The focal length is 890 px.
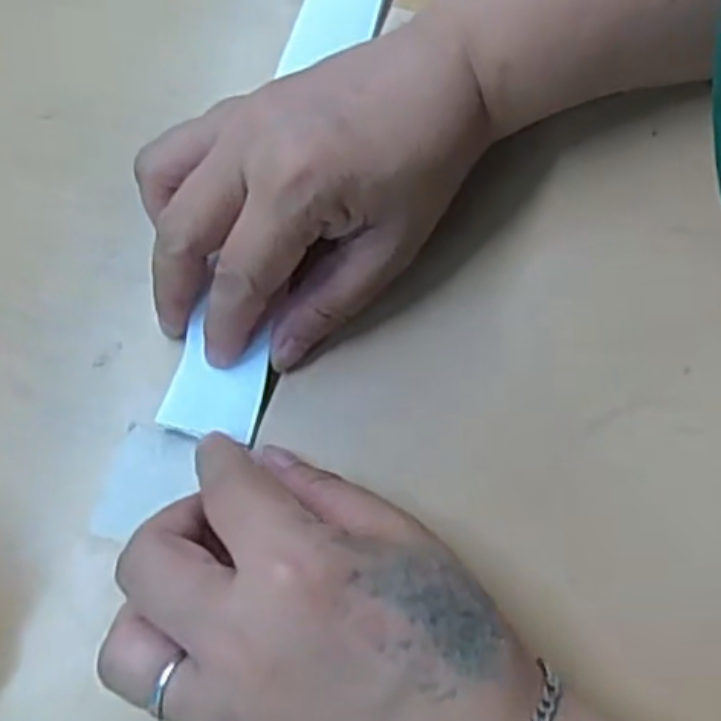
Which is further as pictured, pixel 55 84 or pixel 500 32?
pixel 55 84

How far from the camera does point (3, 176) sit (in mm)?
334

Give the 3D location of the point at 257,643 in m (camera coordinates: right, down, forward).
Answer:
(-0.024, 0.066, 0.221)

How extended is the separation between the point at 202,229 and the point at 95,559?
10.7 centimetres

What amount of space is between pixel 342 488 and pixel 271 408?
0.043 m

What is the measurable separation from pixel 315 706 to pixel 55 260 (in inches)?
7.15

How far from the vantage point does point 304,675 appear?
0.217 meters

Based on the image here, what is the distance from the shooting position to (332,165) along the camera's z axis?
24.8cm

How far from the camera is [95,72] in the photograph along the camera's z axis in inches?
13.68

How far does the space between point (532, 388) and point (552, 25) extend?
0.372 ft

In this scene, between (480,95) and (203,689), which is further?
(480,95)

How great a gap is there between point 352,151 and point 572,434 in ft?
0.361

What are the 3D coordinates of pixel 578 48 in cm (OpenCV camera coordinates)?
(6.7, -9.6, 26.2)

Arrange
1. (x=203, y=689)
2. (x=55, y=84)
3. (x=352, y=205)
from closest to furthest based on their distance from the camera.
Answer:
(x=203, y=689) < (x=352, y=205) < (x=55, y=84)

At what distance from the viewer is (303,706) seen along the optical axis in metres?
0.218

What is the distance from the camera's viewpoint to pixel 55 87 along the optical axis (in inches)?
13.61

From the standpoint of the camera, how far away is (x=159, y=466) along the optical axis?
29.2cm

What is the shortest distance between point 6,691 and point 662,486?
20.0 centimetres

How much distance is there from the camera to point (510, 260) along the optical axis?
0.962 feet

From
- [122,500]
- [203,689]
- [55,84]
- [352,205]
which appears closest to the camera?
[203,689]

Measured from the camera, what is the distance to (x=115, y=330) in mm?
308

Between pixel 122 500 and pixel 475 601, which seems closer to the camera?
pixel 475 601

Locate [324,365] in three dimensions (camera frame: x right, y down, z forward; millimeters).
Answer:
(-11, 1, 294)
